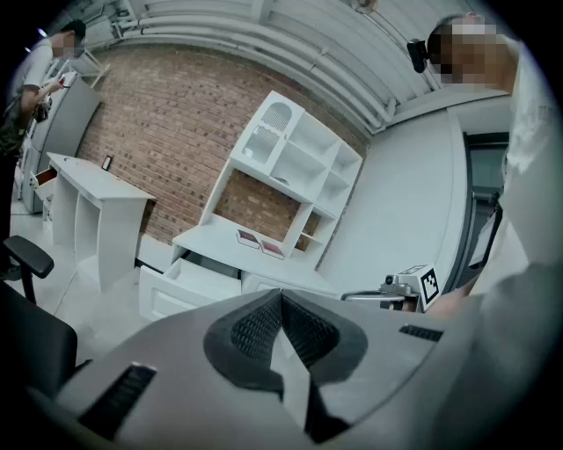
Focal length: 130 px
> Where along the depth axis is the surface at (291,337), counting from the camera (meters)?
Approximately 0.083 m.
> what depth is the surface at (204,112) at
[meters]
Approximately 0.913 m.
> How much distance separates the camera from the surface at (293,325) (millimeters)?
Approximately 84 mm.
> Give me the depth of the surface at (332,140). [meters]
Approximately 1.048 m.
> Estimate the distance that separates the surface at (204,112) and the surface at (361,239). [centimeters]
Approximately 190.8 cm.
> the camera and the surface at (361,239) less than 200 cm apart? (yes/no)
Yes.
